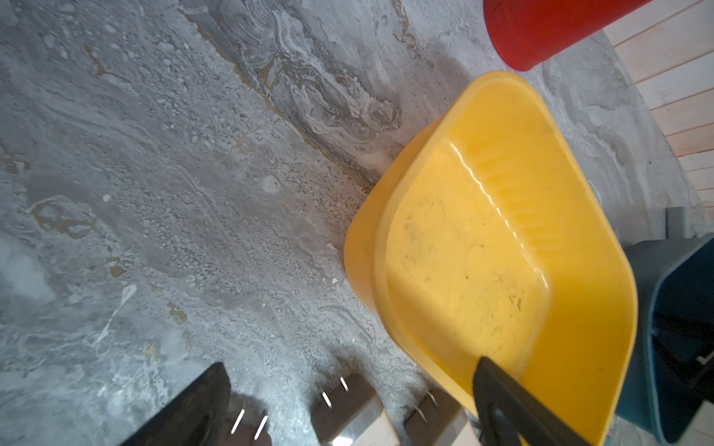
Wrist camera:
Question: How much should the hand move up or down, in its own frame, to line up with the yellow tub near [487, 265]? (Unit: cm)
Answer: 3.8 cm down

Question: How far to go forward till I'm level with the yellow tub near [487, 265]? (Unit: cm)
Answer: 12.0 cm

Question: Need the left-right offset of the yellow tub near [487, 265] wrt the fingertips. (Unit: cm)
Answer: 12.0 cm right

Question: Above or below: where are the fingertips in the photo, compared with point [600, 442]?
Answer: above

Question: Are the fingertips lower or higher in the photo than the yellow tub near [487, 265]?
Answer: lower

